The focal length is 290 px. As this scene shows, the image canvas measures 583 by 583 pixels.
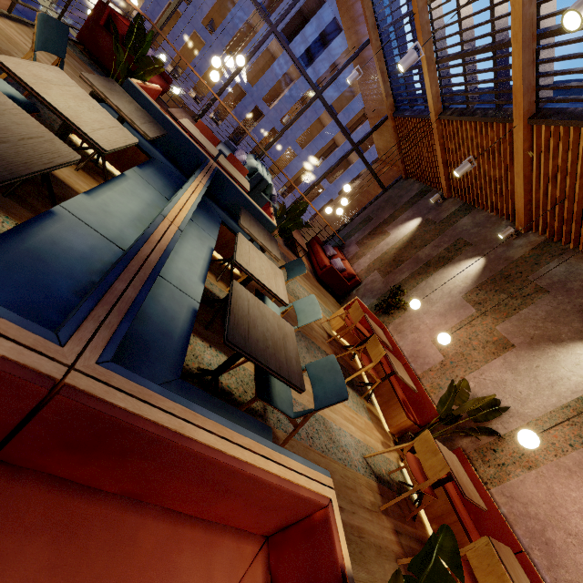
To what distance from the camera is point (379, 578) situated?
7.89 feet

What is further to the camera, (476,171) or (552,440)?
(476,171)

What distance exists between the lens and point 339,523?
1.23 meters

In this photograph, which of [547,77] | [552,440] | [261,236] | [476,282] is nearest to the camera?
[261,236]

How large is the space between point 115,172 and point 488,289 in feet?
21.0

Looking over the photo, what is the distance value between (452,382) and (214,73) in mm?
7203

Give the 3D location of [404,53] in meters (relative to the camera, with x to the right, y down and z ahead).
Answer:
(2.86, -6.01, 7.35)

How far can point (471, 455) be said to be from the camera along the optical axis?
167 inches

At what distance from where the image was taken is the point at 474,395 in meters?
4.70

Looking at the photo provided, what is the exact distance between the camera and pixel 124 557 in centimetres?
91

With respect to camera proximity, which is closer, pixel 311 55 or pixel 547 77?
pixel 547 77

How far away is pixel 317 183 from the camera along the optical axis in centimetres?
1029

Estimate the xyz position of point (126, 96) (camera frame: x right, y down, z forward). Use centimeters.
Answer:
(-162, -192, 286)

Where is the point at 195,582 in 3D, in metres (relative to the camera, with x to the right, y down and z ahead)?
(-0.33, 1.01, 1.01)

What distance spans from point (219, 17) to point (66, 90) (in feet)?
108

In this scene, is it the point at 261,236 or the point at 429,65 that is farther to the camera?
the point at 429,65

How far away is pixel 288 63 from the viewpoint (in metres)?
22.0

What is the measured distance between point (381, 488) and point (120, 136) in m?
4.32

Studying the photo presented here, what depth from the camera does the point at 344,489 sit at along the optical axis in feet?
9.29

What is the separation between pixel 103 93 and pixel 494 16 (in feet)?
19.9

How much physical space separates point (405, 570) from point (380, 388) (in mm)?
2780

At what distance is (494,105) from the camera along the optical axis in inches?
223

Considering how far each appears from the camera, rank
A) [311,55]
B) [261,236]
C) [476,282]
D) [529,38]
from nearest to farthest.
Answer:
[261,236]
[529,38]
[476,282]
[311,55]
